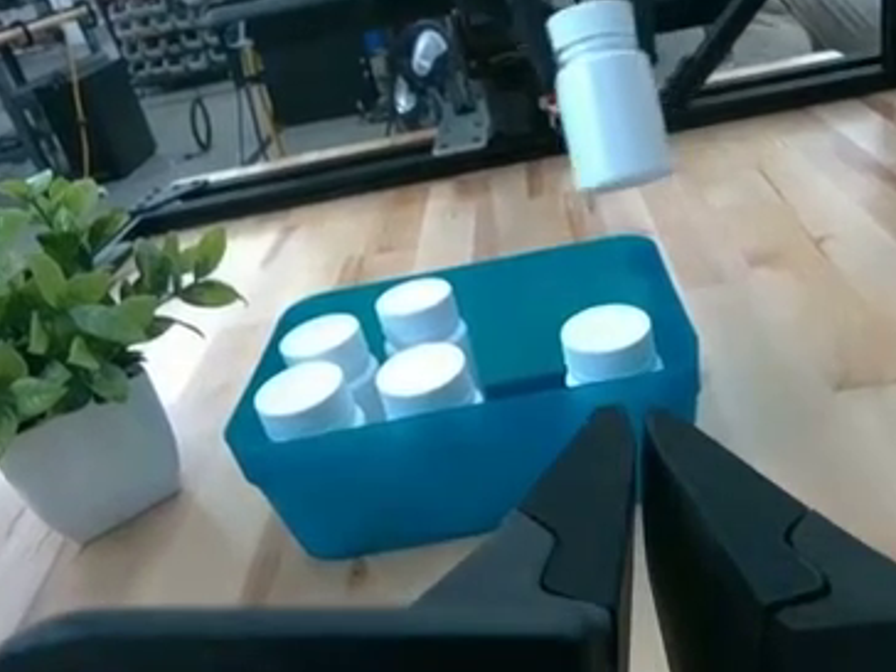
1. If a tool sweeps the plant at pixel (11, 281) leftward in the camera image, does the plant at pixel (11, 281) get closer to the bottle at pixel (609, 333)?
no
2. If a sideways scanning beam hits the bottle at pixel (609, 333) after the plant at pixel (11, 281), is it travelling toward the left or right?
right
